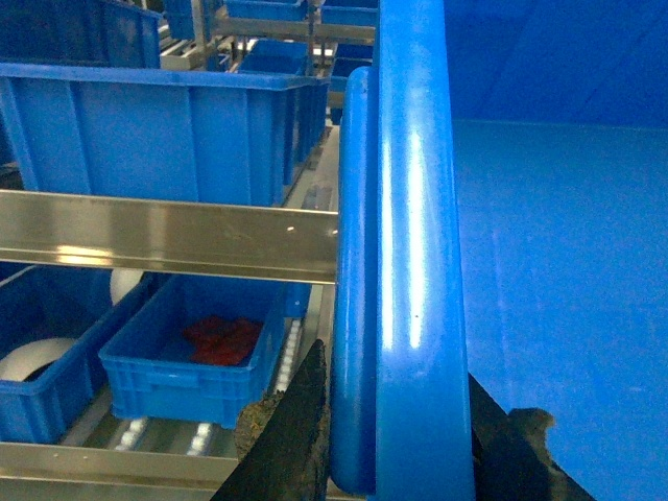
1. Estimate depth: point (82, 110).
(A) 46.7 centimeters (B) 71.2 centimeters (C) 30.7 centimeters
A
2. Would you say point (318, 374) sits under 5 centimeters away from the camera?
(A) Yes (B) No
B
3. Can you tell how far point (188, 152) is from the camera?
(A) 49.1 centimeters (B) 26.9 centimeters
A
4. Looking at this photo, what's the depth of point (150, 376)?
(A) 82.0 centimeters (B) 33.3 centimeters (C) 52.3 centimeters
A
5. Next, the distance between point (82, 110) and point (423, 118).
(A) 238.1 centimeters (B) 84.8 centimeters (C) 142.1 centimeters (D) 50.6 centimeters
D
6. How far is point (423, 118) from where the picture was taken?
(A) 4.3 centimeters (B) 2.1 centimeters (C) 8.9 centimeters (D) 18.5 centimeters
C
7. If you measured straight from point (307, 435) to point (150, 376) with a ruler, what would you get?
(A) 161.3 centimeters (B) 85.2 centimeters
B
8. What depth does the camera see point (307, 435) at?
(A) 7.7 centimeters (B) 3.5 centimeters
A
